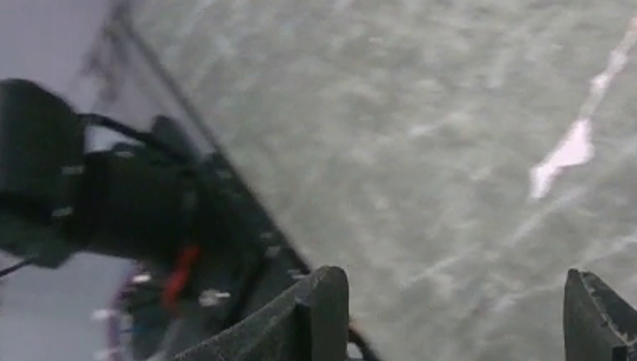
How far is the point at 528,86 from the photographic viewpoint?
0.997ft

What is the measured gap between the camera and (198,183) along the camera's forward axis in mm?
495

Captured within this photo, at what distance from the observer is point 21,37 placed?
2.338ft

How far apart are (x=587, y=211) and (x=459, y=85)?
0.10m

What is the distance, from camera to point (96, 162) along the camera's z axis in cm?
45.8

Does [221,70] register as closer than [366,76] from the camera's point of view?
No

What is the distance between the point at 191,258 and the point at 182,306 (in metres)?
0.03

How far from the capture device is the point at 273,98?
1.541 ft

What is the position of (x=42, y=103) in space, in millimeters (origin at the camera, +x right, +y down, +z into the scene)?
(-142, -40, 430)

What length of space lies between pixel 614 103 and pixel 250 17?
1.019 ft

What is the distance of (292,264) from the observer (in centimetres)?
41.3

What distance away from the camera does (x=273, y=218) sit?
1.437 feet

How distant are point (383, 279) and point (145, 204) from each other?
17.7 cm

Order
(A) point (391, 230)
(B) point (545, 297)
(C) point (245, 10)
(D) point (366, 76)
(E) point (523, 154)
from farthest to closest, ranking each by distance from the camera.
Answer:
(C) point (245, 10), (D) point (366, 76), (A) point (391, 230), (E) point (523, 154), (B) point (545, 297)

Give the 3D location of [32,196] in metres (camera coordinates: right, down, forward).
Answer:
(-0.140, 0.008, 0.408)

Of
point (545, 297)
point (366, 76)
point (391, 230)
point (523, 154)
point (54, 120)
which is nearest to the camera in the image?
point (545, 297)

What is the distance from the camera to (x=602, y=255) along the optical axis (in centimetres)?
25.5

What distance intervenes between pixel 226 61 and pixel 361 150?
7.18 inches

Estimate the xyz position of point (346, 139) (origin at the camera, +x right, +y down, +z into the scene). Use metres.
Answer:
(0.016, -0.022, 0.401)

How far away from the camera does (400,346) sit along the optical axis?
12.99 inches

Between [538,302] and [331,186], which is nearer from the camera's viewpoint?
[538,302]

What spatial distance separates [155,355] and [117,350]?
5.6 cm

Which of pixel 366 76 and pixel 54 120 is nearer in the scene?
pixel 366 76
